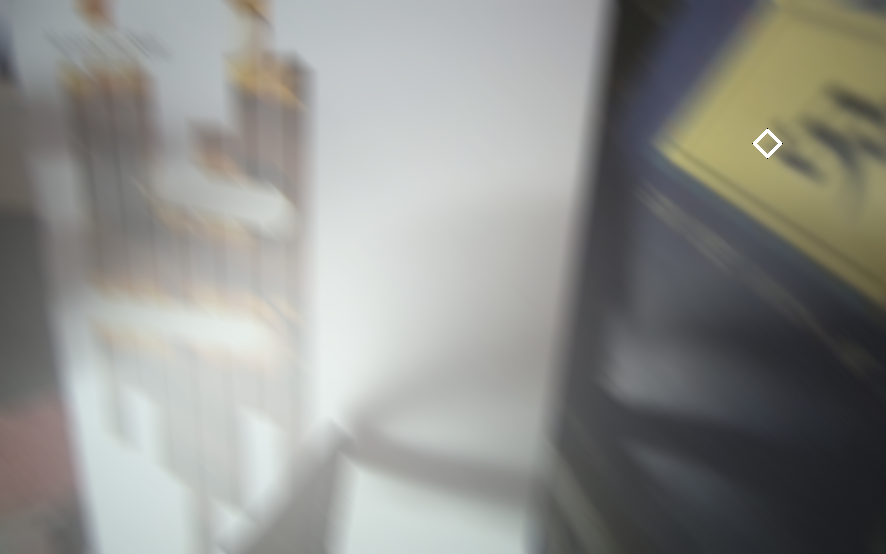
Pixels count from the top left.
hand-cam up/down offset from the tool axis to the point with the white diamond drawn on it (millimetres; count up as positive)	81
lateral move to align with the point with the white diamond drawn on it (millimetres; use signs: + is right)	59
